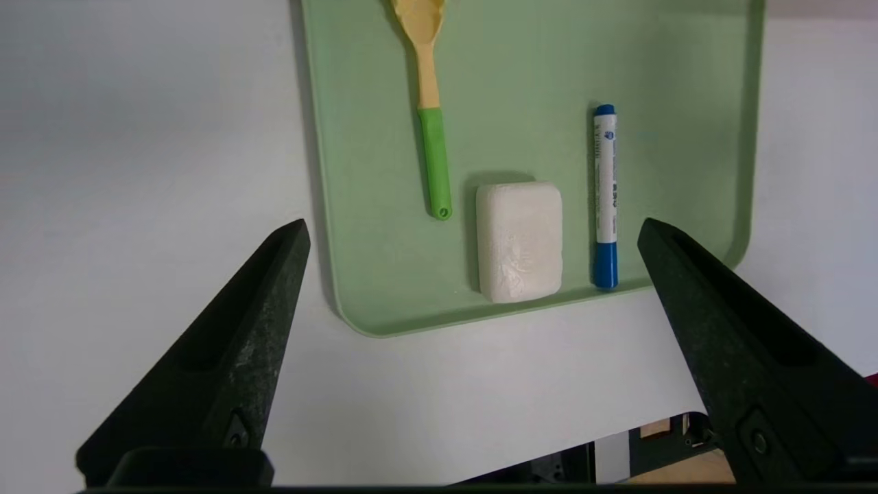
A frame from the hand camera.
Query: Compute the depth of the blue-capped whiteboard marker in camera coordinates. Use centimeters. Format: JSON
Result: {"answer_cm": 33.5}
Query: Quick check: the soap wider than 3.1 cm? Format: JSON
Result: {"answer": true}
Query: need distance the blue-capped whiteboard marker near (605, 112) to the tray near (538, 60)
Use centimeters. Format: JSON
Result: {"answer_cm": 6.4}
